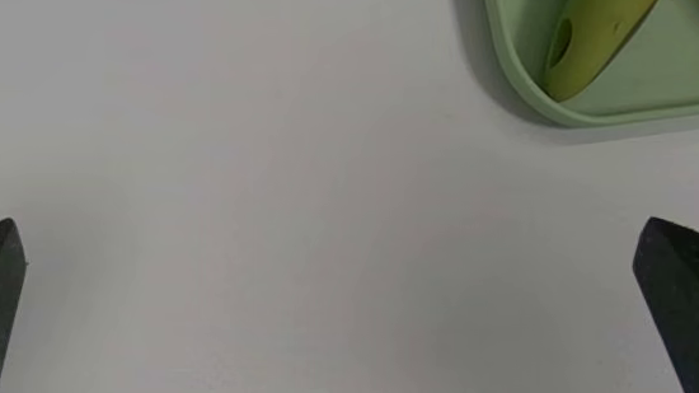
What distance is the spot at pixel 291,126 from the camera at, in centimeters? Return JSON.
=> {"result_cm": 27.3}
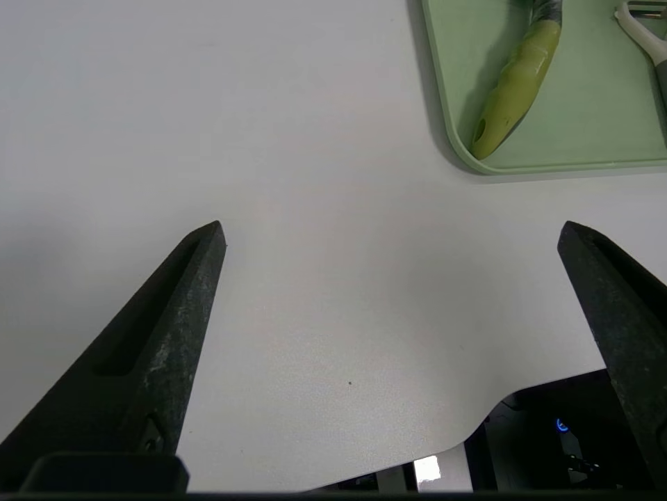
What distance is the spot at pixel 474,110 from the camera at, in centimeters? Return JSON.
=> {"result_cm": 31.0}
